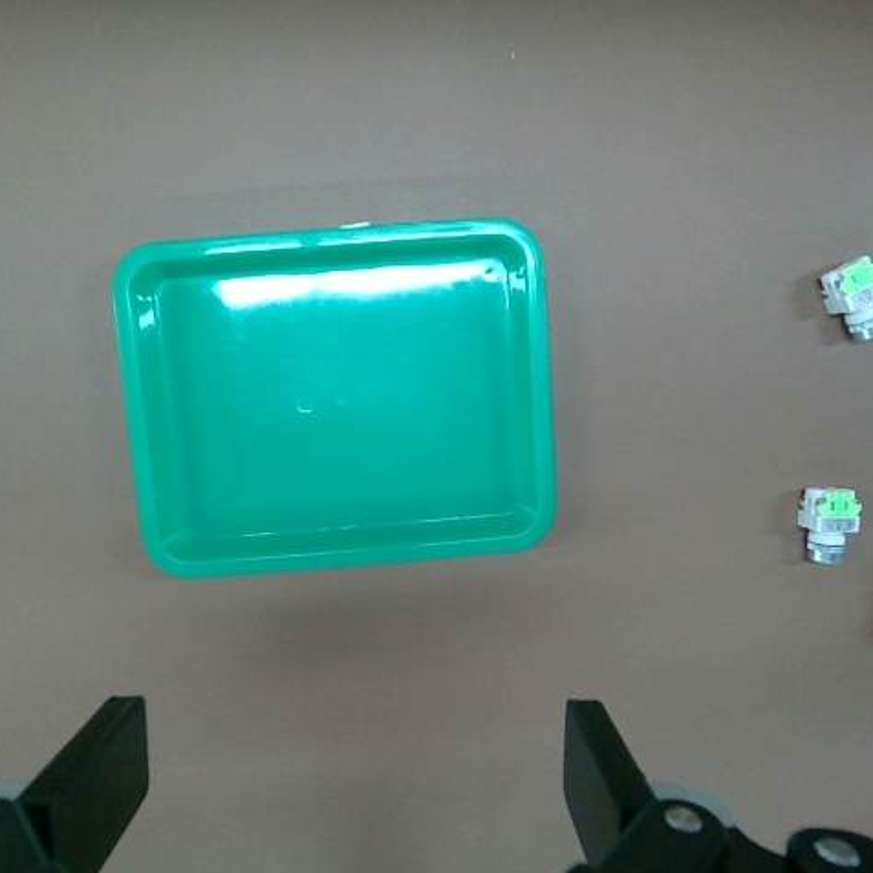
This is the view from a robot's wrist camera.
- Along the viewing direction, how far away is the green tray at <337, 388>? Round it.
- Approximately 59 cm.
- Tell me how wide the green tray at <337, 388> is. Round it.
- Approximately 33 cm.
